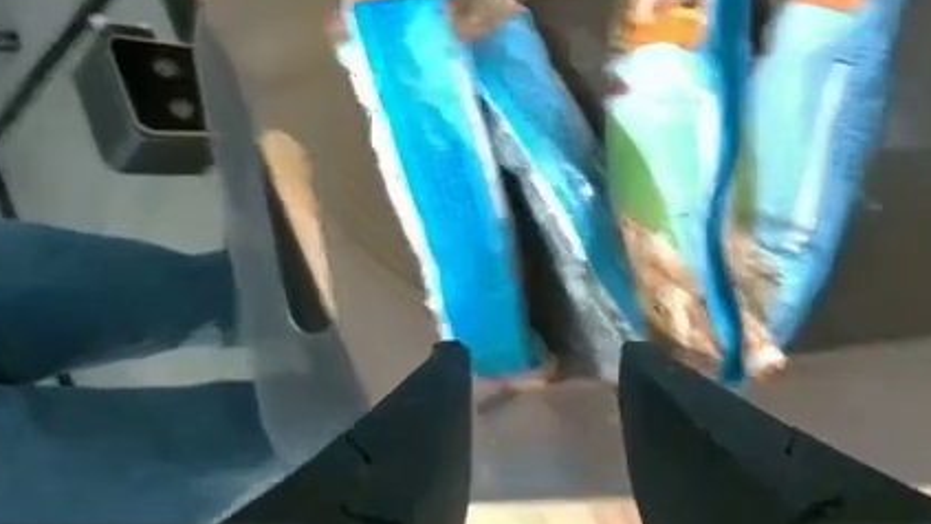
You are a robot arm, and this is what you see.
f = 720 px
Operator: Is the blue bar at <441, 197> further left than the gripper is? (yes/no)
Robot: yes
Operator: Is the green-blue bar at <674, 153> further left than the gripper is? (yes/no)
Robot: no
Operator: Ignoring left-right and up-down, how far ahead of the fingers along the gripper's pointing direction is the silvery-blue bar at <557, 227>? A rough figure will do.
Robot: 8cm
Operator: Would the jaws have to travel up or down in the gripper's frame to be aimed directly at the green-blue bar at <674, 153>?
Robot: up
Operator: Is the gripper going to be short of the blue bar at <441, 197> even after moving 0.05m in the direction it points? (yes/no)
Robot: yes
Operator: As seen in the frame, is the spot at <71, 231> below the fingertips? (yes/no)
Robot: no
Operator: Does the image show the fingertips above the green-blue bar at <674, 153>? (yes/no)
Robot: no
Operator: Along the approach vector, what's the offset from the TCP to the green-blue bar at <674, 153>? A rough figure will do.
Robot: 7cm
